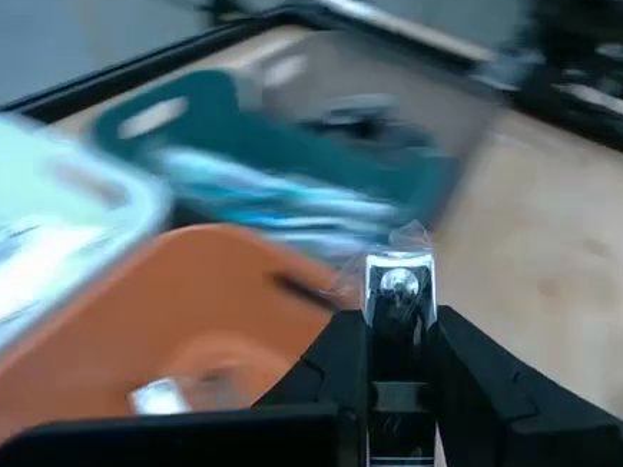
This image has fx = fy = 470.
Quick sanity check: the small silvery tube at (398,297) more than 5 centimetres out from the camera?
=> yep
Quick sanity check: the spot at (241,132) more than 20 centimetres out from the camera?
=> yep
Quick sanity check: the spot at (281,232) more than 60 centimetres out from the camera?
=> nope
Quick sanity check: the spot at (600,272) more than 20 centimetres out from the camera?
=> yep
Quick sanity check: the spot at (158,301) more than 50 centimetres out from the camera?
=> nope
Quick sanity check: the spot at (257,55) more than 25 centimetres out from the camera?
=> yep
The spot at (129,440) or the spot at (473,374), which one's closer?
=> the spot at (129,440)
